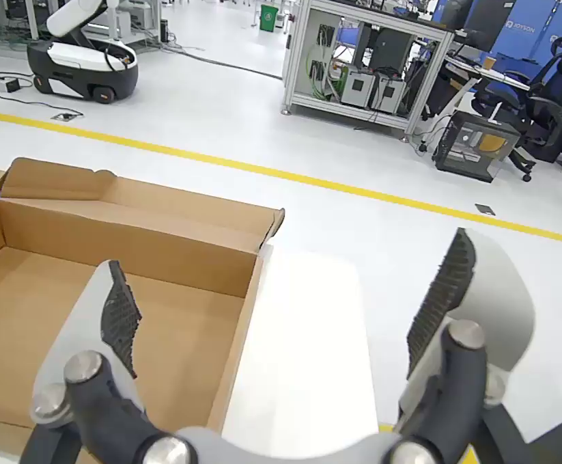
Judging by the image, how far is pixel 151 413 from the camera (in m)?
0.273

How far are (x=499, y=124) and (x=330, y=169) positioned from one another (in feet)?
4.877

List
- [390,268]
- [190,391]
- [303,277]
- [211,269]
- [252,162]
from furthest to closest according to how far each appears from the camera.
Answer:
[252,162], [390,268], [303,277], [211,269], [190,391]

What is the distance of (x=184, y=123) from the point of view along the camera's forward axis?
7.971 feet

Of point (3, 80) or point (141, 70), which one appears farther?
point (141, 70)

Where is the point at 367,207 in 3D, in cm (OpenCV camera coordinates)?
(47.9, -13.5, 193.3)

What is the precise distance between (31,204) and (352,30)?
3.227 meters

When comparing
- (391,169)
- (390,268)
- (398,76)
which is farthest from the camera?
(398,76)

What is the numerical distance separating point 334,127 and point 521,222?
1653 mm

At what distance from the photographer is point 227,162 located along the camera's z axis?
6.833 feet

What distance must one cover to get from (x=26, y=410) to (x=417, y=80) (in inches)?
130.66

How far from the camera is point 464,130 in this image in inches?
98.95

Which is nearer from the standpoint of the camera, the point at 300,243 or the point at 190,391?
the point at 190,391

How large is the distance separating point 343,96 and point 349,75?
176 millimetres

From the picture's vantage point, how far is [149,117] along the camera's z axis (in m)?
2.401

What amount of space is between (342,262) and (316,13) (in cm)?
268.7

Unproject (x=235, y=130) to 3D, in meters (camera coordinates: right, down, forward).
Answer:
(-0.369, -0.745, 2.487)

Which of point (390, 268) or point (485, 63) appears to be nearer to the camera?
point (390, 268)

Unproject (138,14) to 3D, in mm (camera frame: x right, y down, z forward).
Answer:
(-1594, -2385, 3665)

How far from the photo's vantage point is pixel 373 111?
9.555 feet

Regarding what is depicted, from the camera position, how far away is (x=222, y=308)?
374 millimetres

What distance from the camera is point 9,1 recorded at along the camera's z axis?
10.981ft

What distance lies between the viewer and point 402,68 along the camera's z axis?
3117mm
